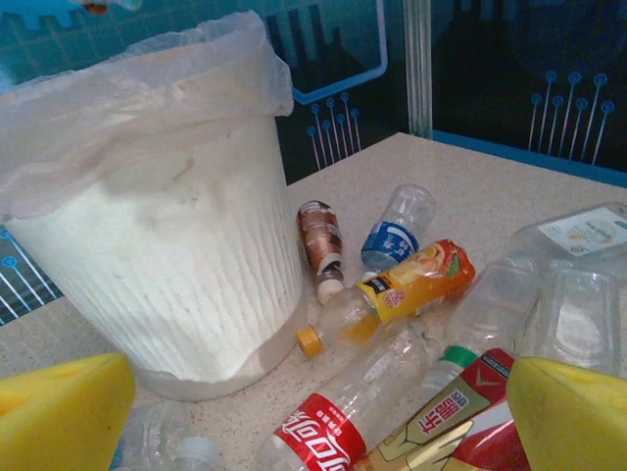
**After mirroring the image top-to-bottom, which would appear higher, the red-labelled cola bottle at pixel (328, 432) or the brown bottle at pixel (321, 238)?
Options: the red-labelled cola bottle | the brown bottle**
the red-labelled cola bottle

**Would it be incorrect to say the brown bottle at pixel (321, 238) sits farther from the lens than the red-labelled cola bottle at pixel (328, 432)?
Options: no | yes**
no

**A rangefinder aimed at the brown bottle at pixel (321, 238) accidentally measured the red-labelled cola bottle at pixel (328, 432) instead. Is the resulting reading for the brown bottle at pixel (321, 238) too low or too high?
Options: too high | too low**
too low

